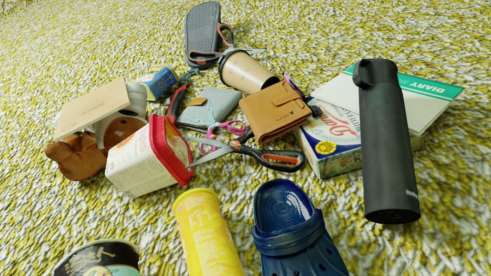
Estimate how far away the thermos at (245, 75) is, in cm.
79.4
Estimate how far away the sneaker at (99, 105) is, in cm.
80.2
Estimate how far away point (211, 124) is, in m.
0.696
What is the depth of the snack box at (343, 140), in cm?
62.3
